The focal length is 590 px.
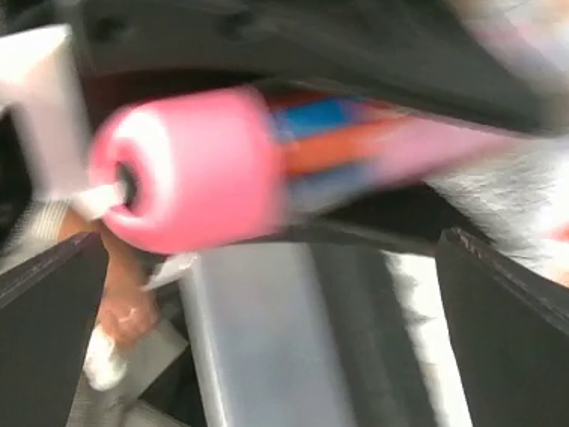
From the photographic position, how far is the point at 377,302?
336 mm

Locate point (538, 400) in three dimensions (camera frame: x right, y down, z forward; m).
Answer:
(0.039, 0.029, 0.094)

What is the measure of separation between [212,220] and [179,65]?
0.04m

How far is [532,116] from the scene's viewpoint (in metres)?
0.15

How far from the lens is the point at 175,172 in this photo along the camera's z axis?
153 mm

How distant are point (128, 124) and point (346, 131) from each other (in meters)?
0.06

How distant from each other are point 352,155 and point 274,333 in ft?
1.11

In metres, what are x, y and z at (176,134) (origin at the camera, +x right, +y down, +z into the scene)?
(-0.028, -0.021, 0.153)

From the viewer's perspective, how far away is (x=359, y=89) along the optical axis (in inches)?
6.08

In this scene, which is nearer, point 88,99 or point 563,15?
point 88,99

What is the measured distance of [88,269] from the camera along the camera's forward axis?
13.4cm

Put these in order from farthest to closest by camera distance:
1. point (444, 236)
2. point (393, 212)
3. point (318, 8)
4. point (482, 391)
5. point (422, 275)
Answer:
point (422, 275) → point (393, 212) → point (318, 8) → point (444, 236) → point (482, 391)

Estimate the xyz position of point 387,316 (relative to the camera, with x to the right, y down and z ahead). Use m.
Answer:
(0.056, 0.055, 0.328)

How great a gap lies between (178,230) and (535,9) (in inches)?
5.89

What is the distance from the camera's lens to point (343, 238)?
18.8 centimetres

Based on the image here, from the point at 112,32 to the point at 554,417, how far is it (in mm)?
128

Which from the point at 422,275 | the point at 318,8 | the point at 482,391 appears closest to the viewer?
the point at 482,391

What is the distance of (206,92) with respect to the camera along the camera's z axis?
0.565 ft

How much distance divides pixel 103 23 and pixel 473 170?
0.541 ft

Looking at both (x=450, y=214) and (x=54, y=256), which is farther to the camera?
(x=450, y=214)

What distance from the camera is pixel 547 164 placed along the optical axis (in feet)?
0.70

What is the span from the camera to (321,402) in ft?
1.40

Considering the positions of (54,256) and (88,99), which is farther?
(88,99)
